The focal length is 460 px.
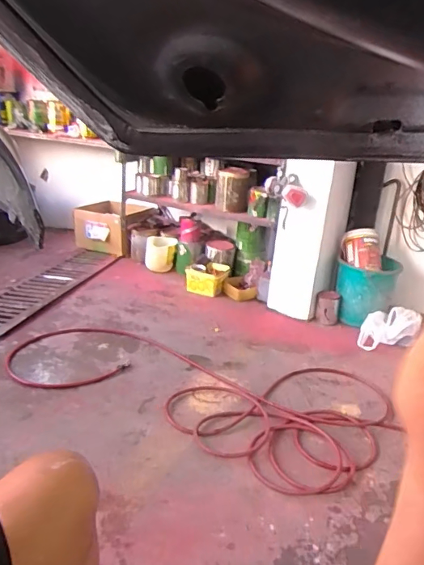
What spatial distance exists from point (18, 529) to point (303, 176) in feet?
5.790

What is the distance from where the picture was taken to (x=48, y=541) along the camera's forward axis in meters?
0.534

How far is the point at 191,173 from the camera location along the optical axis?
263.2 cm

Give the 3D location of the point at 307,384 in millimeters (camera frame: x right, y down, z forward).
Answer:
(358, 383, 1736)

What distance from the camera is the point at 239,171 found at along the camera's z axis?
2407mm

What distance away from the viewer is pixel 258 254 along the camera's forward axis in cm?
266.3

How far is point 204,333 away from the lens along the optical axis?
2.116 metres

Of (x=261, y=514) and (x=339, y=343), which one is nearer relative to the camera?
(x=261, y=514)

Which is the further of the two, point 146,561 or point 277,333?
point 277,333

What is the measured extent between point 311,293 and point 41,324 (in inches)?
50.35

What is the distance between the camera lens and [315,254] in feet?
7.222

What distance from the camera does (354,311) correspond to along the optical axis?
7.061 ft

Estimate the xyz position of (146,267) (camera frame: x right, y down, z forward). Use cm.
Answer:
(-41.0, -9.1, 287.6)

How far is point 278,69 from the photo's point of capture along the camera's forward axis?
136 millimetres

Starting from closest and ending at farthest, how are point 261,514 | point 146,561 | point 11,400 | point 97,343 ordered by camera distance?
point 146,561 < point 261,514 < point 11,400 < point 97,343

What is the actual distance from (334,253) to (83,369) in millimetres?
1304

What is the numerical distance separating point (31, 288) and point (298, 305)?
55.87 inches

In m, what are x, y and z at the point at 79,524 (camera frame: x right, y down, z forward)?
(-0.161, 0.295, 0.564)

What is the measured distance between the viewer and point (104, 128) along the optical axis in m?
0.178

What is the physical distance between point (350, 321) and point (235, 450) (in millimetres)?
1035

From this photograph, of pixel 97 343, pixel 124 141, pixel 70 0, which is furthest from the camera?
pixel 97 343

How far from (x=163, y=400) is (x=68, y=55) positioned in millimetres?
1517

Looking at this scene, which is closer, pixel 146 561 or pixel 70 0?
pixel 70 0
